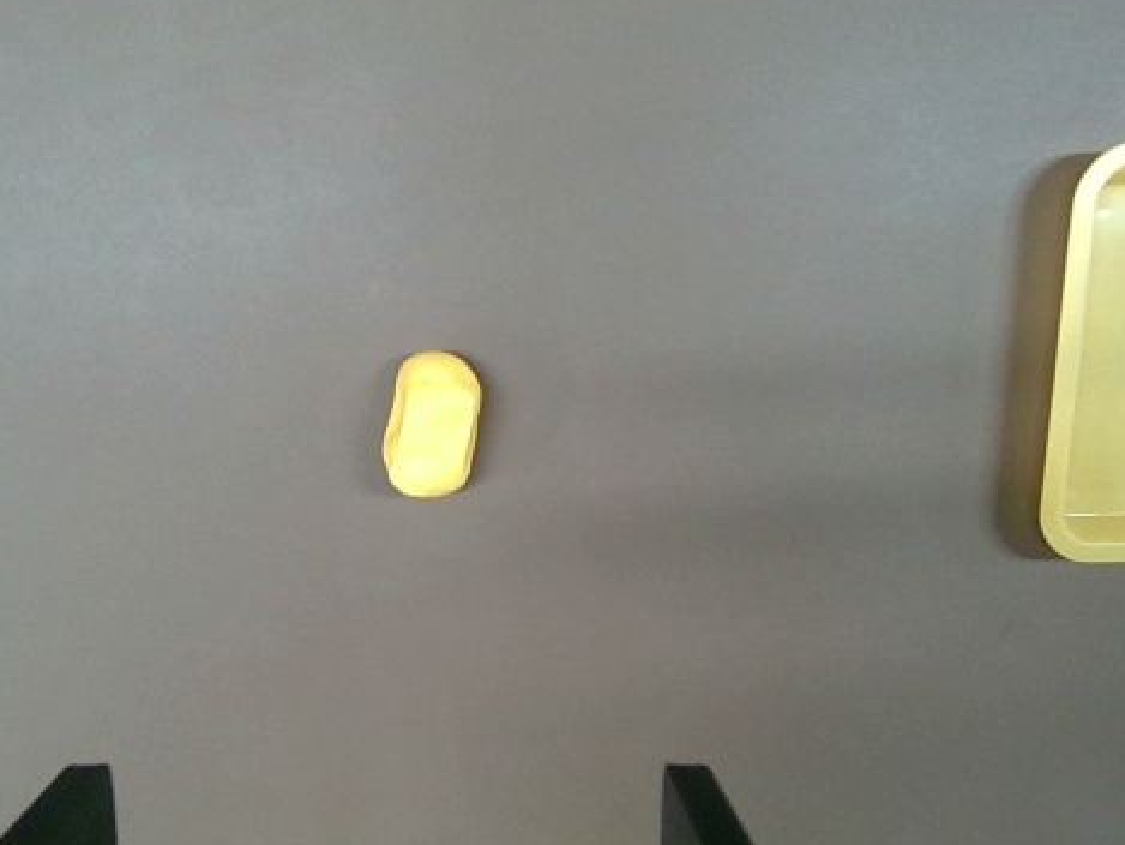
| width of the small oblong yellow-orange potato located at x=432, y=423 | 2.2 inches |
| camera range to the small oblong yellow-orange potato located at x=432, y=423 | 22.9 inches |
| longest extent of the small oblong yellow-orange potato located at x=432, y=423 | 3.6 inches |
